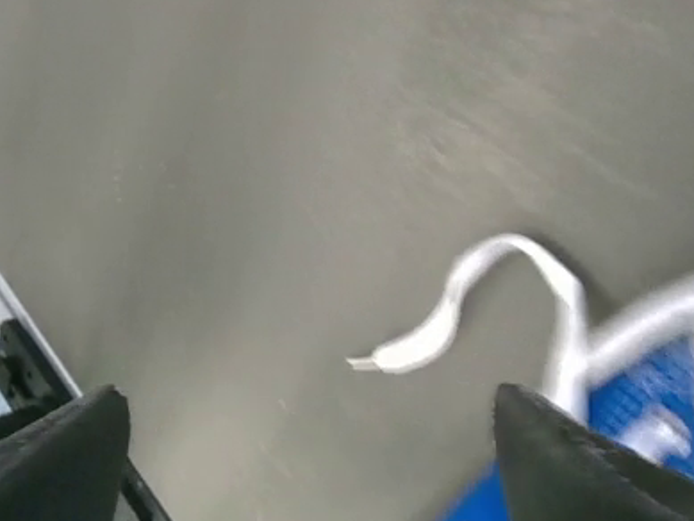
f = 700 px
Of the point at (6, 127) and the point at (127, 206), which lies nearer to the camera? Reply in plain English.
Between the point at (6, 127) and the point at (127, 206), the one closer to the camera is the point at (127, 206).
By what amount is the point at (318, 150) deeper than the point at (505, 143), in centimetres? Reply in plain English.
Relative to the camera, the point at (318, 150) is deeper than the point at (505, 143) by 5 cm.
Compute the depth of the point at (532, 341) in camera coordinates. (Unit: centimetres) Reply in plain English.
The point at (532, 341) appears at a camera distance of 24 cm.
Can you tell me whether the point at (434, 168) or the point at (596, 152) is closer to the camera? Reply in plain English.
Weighing the point at (434, 168) against the point at (596, 152) for camera distance, the nearer is the point at (596, 152).
